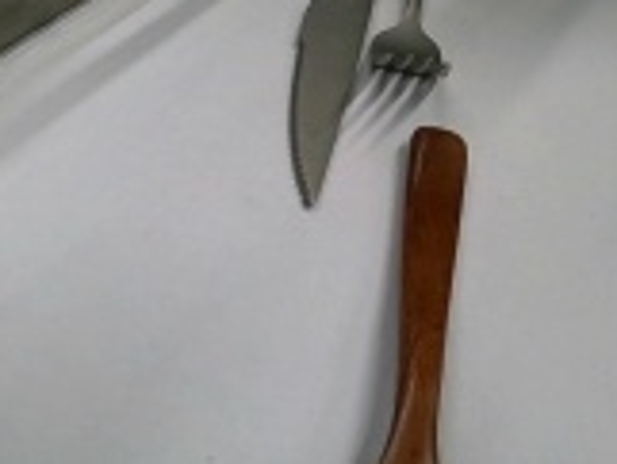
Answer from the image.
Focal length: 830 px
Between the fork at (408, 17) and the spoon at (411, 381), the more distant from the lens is the fork.
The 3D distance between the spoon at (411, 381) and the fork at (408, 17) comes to 15.2 centimeters.
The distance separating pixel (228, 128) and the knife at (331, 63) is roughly 4.5 centimeters.
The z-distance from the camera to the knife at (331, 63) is 25.7 centimeters.
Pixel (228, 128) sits 23.3 centimeters from the camera.
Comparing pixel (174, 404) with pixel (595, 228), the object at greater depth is pixel (595, 228).
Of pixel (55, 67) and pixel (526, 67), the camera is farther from pixel (526, 67).
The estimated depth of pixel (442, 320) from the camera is 18.6 centimeters.
